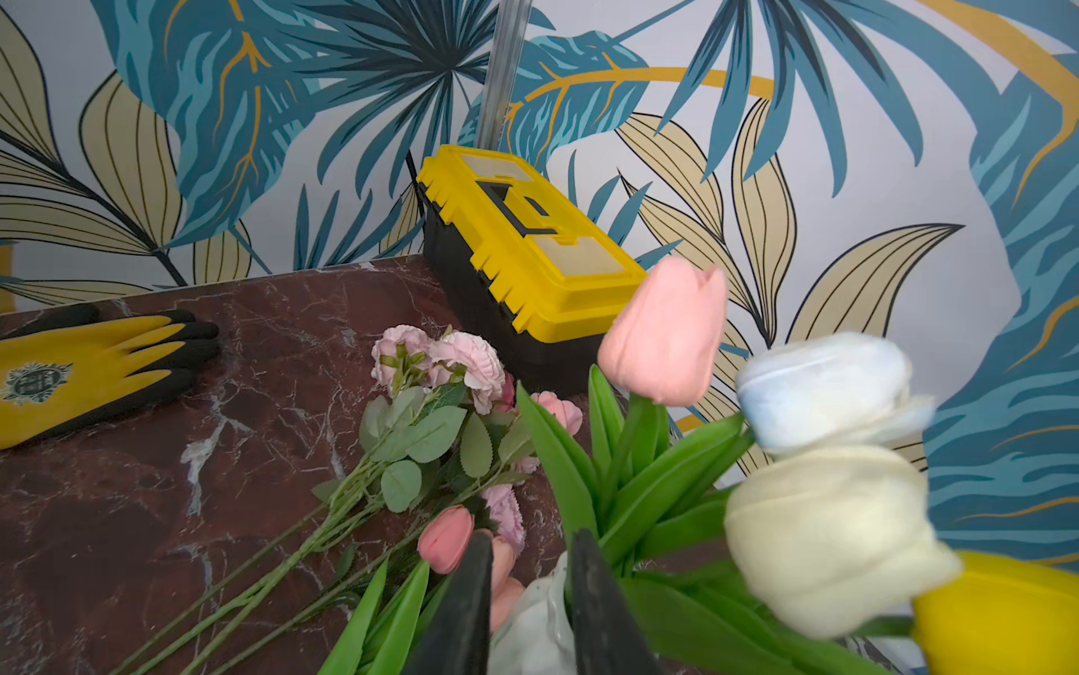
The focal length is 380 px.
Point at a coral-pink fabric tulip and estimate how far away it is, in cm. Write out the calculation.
Location: (665, 336)
Endpoints: (617, 317), (719, 343)
Size in pixels = √((719 − 617)² + (343 − 317)²) = 105 px
Actual size ≈ 3.0 cm
Distance from the camera = focal length × actual size ÷ size in pixels = 380 × 3.0 ÷ 105 = 10.9 cm
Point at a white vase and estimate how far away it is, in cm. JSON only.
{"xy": [534, 638], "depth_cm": 17.9}
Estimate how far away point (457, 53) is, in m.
0.566
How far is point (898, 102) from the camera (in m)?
0.331
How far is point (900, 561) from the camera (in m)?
0.075
